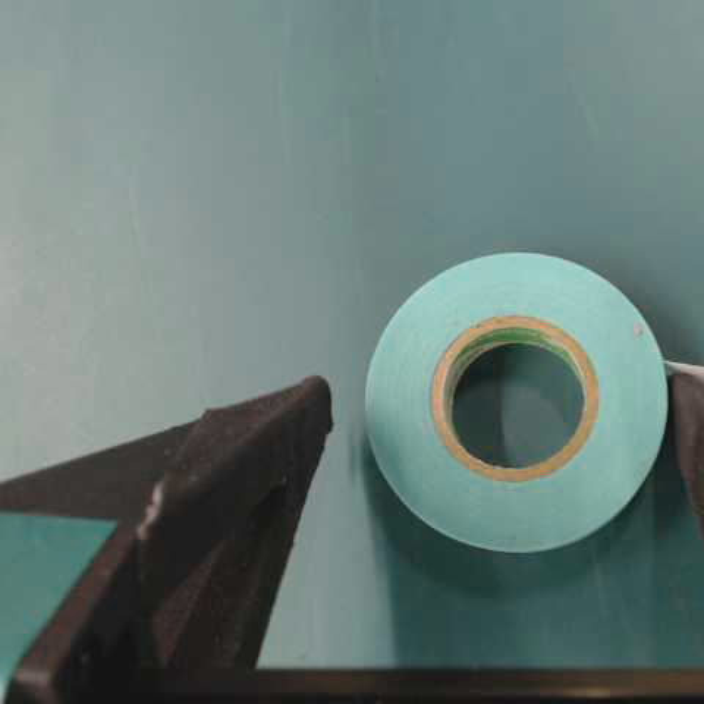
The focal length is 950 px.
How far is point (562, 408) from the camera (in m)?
0.177
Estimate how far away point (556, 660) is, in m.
0.167
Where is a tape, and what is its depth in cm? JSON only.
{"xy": [500, 299], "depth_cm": 17.2}
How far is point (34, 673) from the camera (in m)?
0.078
